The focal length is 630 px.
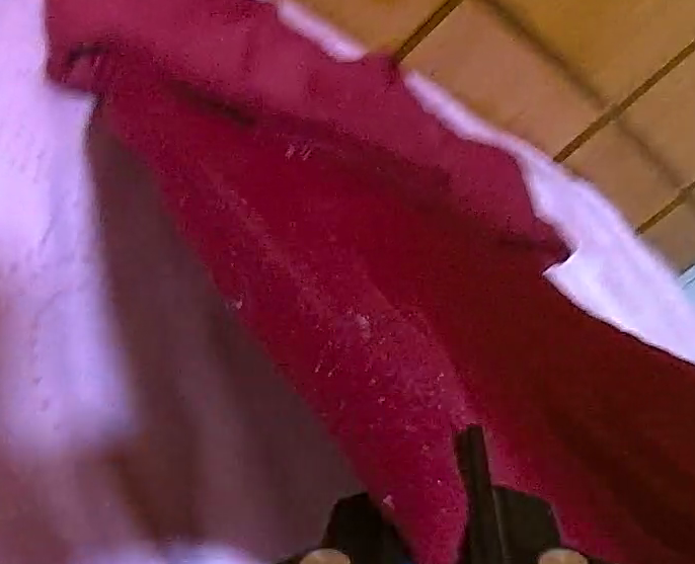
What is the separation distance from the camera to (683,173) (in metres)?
1.157

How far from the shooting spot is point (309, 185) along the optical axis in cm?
41.2

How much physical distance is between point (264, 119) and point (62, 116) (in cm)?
15.6

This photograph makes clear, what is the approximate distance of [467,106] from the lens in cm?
90.6

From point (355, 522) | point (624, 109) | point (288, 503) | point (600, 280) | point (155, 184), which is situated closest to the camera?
point (355, 522)

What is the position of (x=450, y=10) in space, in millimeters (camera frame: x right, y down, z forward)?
(127, -358, 759)

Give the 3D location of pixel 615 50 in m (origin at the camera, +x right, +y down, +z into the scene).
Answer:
(0.408, -0.367, 0.862)

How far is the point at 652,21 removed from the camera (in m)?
0.823

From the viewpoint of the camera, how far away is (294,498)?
249mm

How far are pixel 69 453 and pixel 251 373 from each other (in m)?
0.099

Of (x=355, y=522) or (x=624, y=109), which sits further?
(x=624, y=109)

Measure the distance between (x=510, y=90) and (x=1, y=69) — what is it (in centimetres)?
77.2

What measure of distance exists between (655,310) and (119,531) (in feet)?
3.027

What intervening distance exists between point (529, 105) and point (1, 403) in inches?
35.42

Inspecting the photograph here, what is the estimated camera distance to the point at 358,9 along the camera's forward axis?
732mm

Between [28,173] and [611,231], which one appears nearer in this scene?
[28,173]

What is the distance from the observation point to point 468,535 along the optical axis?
0.088 metres

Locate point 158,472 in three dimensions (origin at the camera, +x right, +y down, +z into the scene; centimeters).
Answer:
(-7.2, 6.9, 21.7)

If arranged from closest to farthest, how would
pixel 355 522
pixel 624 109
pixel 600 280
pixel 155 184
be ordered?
pixel 355 522, pixel 155 184, pixel 600 280, pixel 624 109

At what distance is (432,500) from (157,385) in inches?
6.81

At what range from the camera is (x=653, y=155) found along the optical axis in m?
1.088

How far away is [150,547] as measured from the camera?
196mm

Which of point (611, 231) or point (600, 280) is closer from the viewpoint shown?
point (600, 280)
